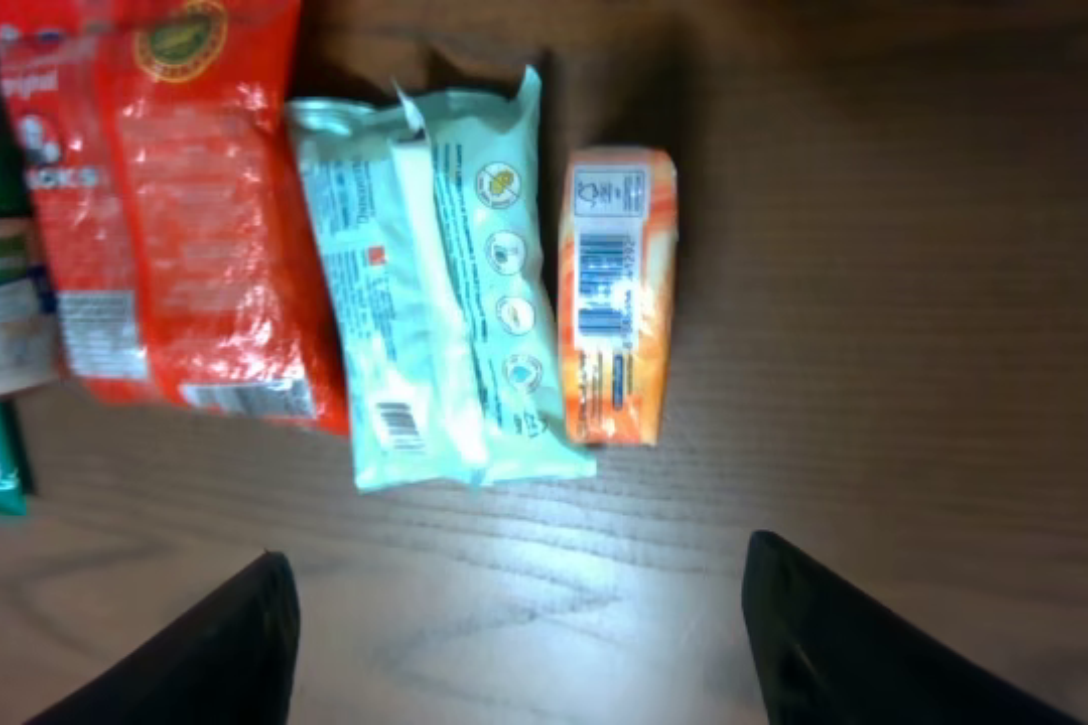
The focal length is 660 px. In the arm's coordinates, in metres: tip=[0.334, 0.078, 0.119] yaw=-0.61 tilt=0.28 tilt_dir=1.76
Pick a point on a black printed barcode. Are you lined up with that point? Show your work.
Black printed barcode: pixel (605, 250)
Where the gripper would land: (569, 418)
Offset right in the picture ≈ 0.008 m
Offset up in the picture ≈ 0.045 m
Picture right, in the arm's axes = (cos(yaw), sin(yaw)) = (cos(-0.61), sin(-0.61)) = (0.820, -0.573)
Picture up, in the arm's axes = (-sin(yaw), cos(yaw)) = (0.573, 0.820)
Move = offset right × picture right + offset up × picture up = 0.008 × (0.820, -0.573) + 0.045 × (0.573, 0.820) = (0.032, 0.032) m
New position = tip + move = (0.334, 0.078) + (0.032, 0.032) = (0.366, 0.110) m
Distance to move = √(0.032² + 0.032²) = 0.045 m
Lined up (within 0.02 m)? 0.045 ≥ 0.02, so no
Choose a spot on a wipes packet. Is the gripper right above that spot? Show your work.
Wipes packet: pixel (418, 170)
Where the gripper would land: (569, 418)
Offset right in the picture ≈ -0.047 m
Offset up in the picture ≈ 0.065 m
Picture right, in the arm's axes = (cos(yaw), sin(yaw)) = (cos(-0.61), sin(-0.61)) = (0.820, -0.573)
Picture up, in the arm's axes = (-sin(yaw), cos(yaw)) = (0.573, 0.820)
Move = offset right × picture right + offset up × picture up = -0.047 × (0.820, -0.573) + 0.065 × (0.573, 0.820) = (-0.001, 0.080) m
New position = tip + move = (0.334, 0.078) + (-0.001, 0.080) = (0.333, 0.158) m
Distance to move = √((-0.001)² + 0.080²) = 0.080 m
Lined up (within 0.02 m)? 0.080 ≥ 0.02, so no
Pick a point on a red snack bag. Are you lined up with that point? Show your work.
Red snack bag: pixel (140, 79)
Where the gripper would land: (569, 418)
Offset right in the picture ≈ -0.127 m
Offset up in the picture ≈ 0.091 m
Picture right, in the arm's axes = (cos(yaw), sin(yaw)) = (cos(-0.61), sin(-0.61)) = (0.820, -0.573)
Picture up, in the arm's axes = (-sin(yaw), cos(yaw)) = (0.573, 0.820)
Move = offset right × picture right + offset up × picture up = -0.127 × (0.820, -0.573) + 0.091 × (0.573, 0.820) = (-0.052, 0.147) m
New position = tip + move = (0.334, 0.078) + (-0.052, 0.147) = (0.282, 0.225) m
Distance to move = √((-0.052)² + 0.147²) = 0.156 m
Lined up (within 0.02 m)? 0.156 ≥ 0.02, so no
